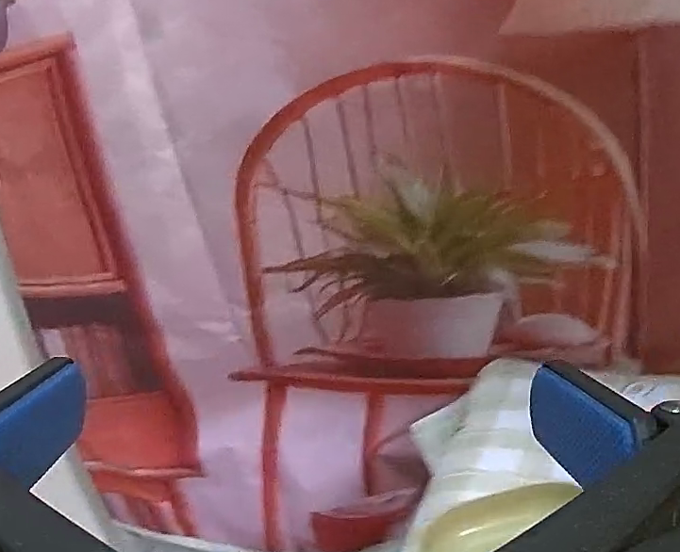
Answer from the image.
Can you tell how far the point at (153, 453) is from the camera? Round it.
Close to 95 centimeters.

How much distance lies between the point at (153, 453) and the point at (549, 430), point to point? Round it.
About 91 centimeters.

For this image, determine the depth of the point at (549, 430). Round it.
I'd estimate 12 centimeters.

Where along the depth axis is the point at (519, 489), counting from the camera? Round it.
51 centimeters, roughly.

